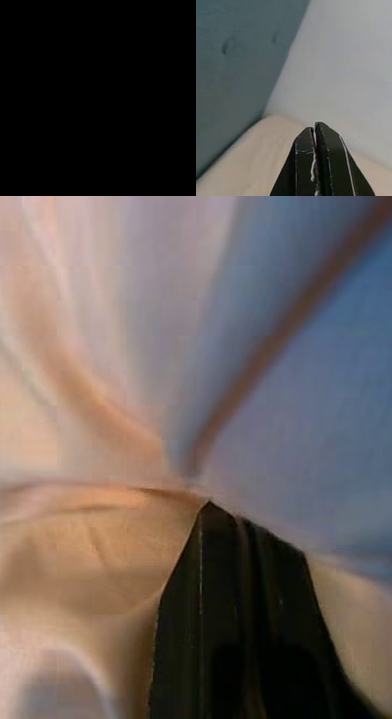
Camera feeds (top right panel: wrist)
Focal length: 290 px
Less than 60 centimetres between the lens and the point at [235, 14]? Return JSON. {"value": true}
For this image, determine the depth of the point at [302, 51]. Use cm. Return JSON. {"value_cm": 80.7}
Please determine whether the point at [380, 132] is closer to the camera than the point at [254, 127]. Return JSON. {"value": false}
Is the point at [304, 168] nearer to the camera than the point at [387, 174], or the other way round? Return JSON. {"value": "point at [304, 168]"}
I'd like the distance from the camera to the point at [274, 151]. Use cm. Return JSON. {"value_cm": 68.2}
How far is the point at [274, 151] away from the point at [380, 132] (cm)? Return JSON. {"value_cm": 33.7}
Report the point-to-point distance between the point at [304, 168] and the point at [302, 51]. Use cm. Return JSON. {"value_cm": 74.2}
